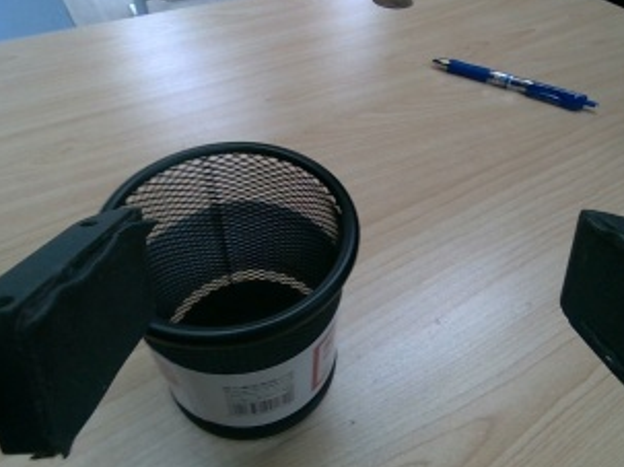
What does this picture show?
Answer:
It shows a black mesh cup and a blue pen on a light wood-grain table, seen between the dark jaws of a gripper.
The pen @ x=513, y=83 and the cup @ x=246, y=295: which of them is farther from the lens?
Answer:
That's the pen.
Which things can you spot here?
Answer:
I can see a black mesh cup with a paper label, a blue pen, a wooden-looking tabletop and the two dark jaws of a gripper.
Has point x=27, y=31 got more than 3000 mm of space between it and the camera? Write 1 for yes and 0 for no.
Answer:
0
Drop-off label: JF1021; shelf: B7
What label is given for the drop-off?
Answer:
The drop-off label is JF1021.
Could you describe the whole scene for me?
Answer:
An empty-looking black mesh cup with a white paper label around it stands on a light wood-grain table. A blue pen lies on the table farther back to the right. Dark gripper jaws come into view at the left and right edges.
